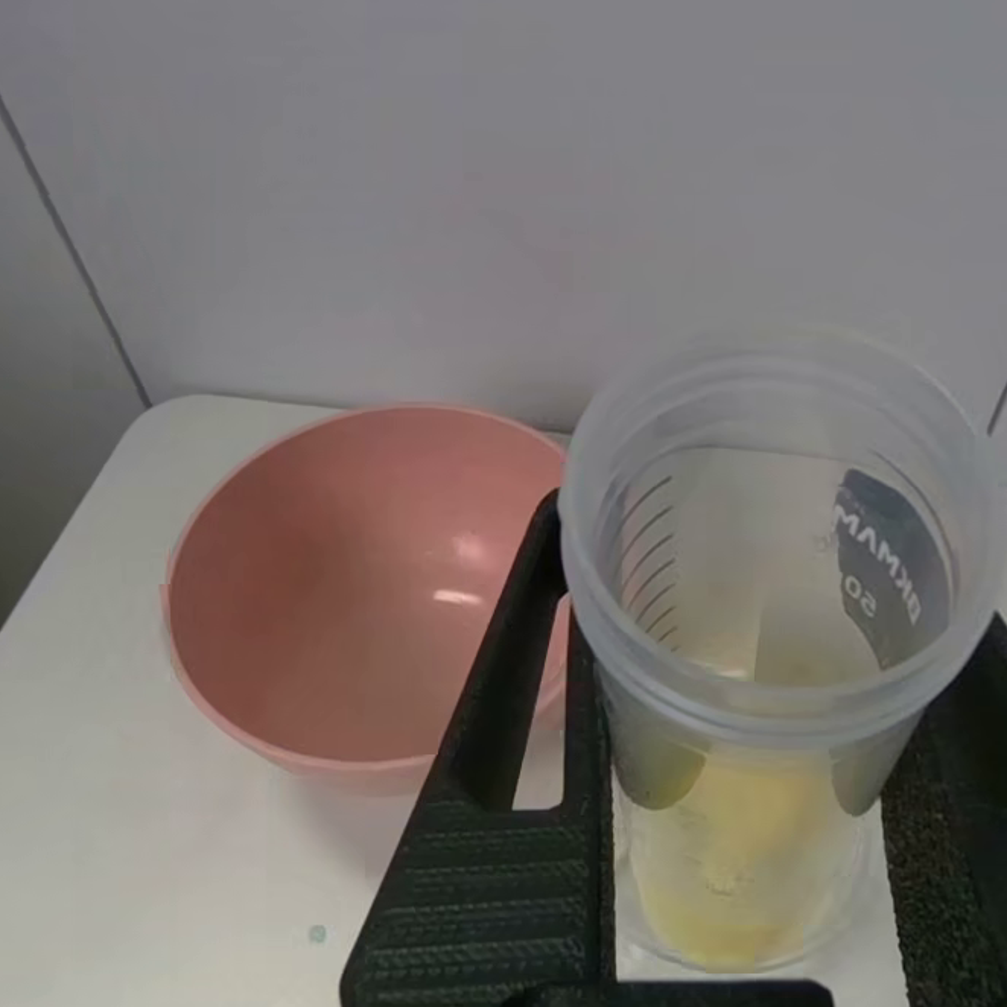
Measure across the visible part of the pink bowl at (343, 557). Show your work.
Real size ~ 13.7 cm
Edges: (258, 751), (418, 406)
Size in pixels = sqrt((418 - 258)**2 + (751 - 406)**2) = 380 px
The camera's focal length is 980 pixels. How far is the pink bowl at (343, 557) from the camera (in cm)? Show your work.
Depth = focal length * real size / size in pixels = 980 * 13.7 / 380 = 35.3 cm
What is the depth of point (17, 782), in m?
0.36
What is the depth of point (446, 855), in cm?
7.4
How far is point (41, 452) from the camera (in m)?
0.54
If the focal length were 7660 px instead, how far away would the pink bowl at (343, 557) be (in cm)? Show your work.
Depth = focal length * real size / size in pixels = 7660 * 13.7 / 380 = 276.2 cm
